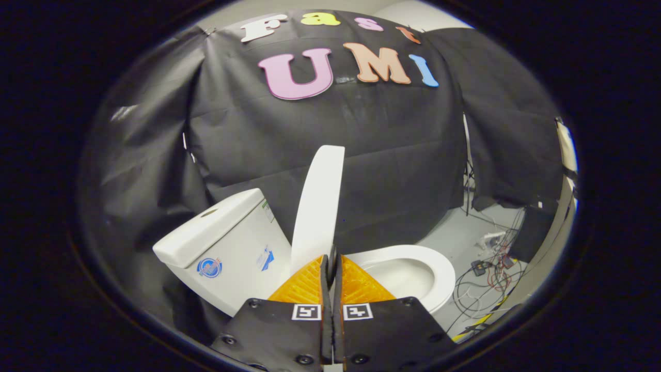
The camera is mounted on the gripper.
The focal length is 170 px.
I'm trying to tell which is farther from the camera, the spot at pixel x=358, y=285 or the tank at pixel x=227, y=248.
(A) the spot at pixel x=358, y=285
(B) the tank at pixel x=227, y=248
B
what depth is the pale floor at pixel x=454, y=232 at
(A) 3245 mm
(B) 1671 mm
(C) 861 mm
C
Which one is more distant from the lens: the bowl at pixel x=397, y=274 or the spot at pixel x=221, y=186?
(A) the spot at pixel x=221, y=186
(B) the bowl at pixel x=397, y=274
A
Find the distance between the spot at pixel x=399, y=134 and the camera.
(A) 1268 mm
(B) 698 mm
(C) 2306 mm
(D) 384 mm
B
